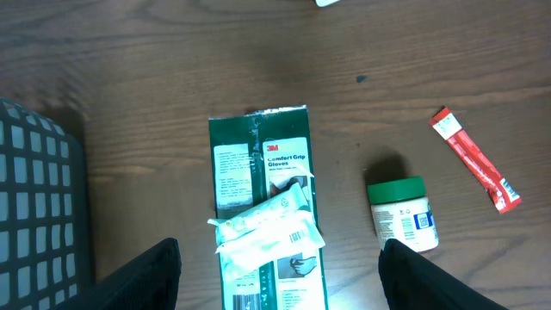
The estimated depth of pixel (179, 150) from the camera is 397 millimeters.
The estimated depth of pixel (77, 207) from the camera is 355 millimeters.
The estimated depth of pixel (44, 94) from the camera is 417 millimeters.
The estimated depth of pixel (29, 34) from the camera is 432 millimeters.
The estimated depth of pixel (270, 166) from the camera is 375 millimeters.
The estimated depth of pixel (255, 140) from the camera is 383 millimeters.
